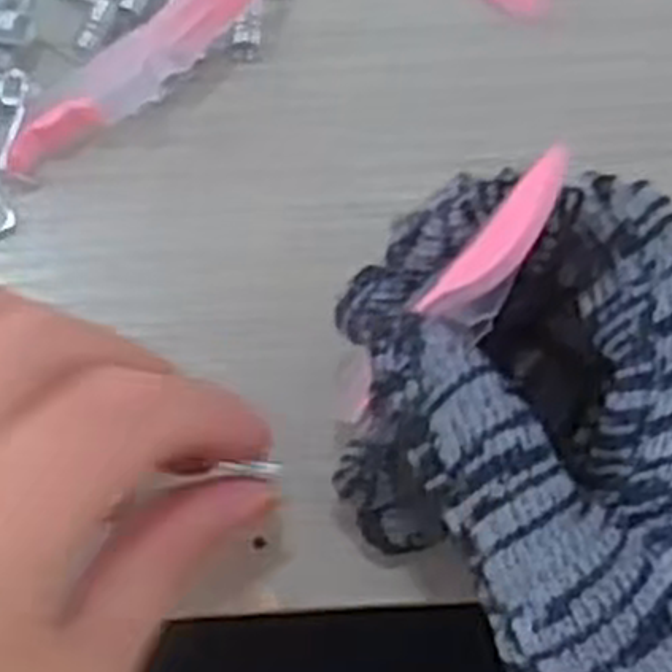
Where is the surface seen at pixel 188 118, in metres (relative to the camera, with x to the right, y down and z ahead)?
(-0.035, -0.050, 0.299)

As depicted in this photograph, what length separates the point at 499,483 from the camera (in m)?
0.224

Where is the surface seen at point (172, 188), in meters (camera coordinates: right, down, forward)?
(-0.038, -0.034, 0.294)

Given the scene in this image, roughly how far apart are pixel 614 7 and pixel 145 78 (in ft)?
0.372

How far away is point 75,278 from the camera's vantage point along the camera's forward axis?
28.8cm

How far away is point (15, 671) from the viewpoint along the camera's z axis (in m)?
0.199

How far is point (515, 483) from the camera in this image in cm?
22.4

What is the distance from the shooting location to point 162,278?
291mm

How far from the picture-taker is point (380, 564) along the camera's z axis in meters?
0.282

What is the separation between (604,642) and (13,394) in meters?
0.108

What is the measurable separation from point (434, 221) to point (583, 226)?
0.086 ft

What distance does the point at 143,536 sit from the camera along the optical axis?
0.229 metres

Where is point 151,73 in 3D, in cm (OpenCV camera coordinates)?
(-4.1, -5.8, 28.5)

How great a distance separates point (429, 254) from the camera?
0.791 feet

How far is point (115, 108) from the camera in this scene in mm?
282
